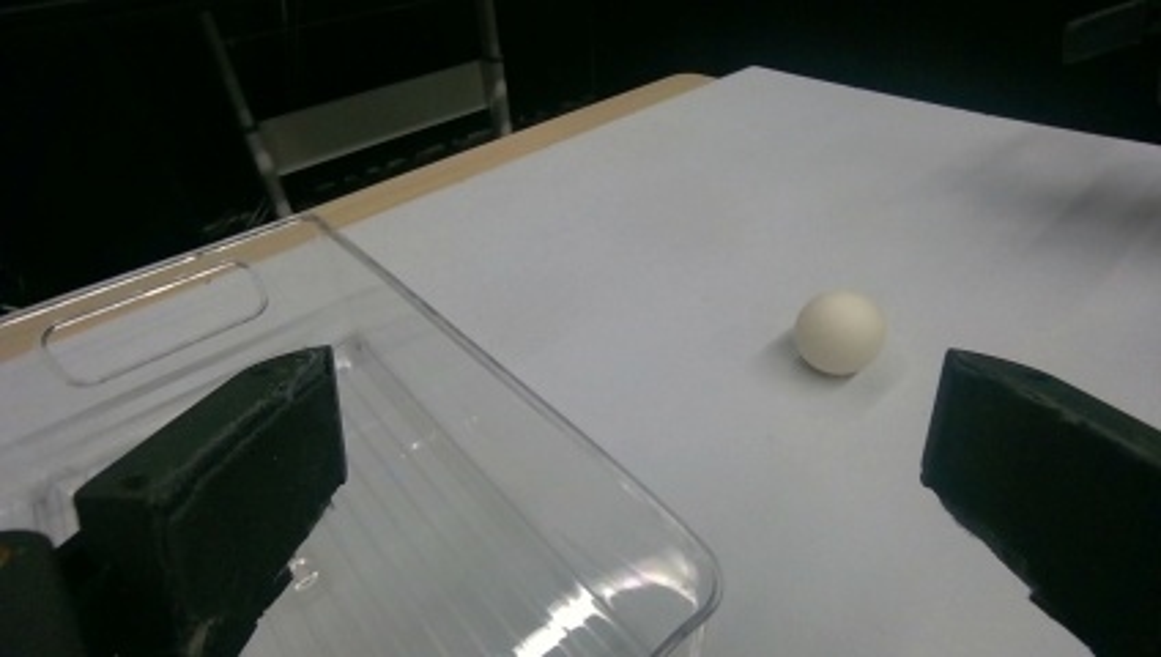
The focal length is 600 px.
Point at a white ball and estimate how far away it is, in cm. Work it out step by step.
Pixel: (839, 327)
Edges: (795, 332), (885, 332)
Size in the image = 885 - 795 = 90 px
Actual size: about 4.0 cm
Depth = focal length * actual size / size in the image = 600 * 4.0 / 90 = 26.7 cm
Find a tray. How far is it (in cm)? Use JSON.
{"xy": [494, 548], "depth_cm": 23.2}
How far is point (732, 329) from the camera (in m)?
0.327
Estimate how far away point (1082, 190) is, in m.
0.424
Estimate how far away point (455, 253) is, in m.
0.407
